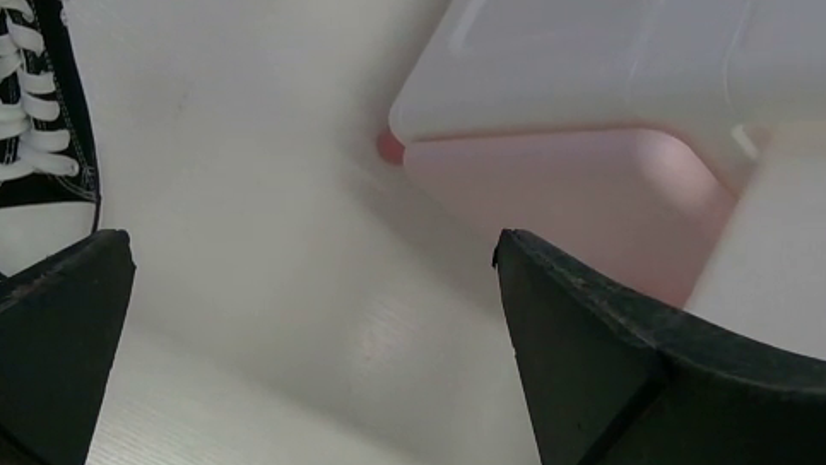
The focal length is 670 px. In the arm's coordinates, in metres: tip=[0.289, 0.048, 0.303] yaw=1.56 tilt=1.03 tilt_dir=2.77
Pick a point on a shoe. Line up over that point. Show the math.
Shoe: at (2, 129)
Going straight down, the gripper lands at: (88, 217)
Gap right in the picture ≈ -0.051 m
Gap up in the picture ≈ 0.046 m
Picture right, in the arm's axes = (cos(yaw), sin(yaw)) = (cos(1.56), sin(1.56)) = (0.011, 1.000)
Picture up, in the arm's axes = (-sin(yaw), cos(yaw)) = (-1.000, 0.011)
Move = gap right × picture right + gap up × picture up = -0.051 × (0.011, 1.000) + 0.046 × (-1.000, 0.011) = (-0.047, -0.050) m
Goal = tip + move = (0.289, 0.048) + (-0.047, -0.050) = (0.242, -0.002) m
Distance to move = √((-0.047)² + (-0.050)²) = 0.069 m
Lined up already (within 0.02 m)? 0.069 ≥ 0.02, so no
